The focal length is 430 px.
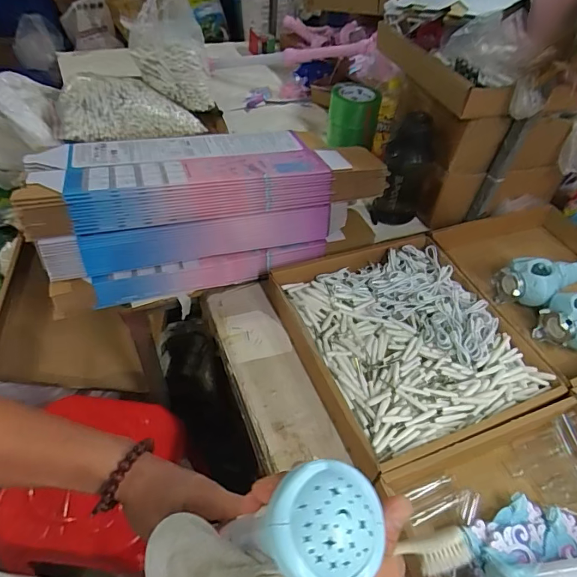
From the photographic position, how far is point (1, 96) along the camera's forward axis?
91.0 centimetres

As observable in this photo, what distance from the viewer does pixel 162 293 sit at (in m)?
0.76

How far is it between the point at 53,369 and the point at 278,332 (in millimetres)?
703

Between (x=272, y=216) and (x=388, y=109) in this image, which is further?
(x=388, y=109)

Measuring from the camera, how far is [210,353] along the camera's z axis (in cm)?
113.3

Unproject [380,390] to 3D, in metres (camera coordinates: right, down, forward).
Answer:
(0.142, 0.157, 0.663)

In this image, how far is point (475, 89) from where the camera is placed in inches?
29.04

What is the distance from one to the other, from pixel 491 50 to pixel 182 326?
2.862ft

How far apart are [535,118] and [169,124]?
82.2 cm

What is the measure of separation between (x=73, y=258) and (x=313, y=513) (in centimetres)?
61.5

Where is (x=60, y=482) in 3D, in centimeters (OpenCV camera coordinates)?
(-18.3, 15.6, 34.8)

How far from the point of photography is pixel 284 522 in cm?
18.8

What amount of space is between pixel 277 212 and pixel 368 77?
0.61 metres

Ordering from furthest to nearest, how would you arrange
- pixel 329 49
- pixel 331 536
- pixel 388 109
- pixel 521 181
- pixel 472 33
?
pixel 329 49
pixel 388 109
pixel 521 181
pixel 472 33
pixel 331 536

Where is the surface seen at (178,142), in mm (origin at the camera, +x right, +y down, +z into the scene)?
(-200, -265, 788)

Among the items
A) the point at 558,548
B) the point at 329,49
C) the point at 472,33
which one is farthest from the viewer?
the point at 329,49

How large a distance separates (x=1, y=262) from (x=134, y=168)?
0.62 meters

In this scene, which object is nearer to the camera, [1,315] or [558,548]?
[558,548]

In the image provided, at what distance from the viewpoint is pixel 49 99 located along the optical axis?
114.5 centimetres

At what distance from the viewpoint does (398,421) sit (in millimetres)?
620

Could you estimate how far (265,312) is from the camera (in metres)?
0.77

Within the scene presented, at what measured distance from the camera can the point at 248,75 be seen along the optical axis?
1.44 metres

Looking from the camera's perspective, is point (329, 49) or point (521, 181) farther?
point (329, 49)
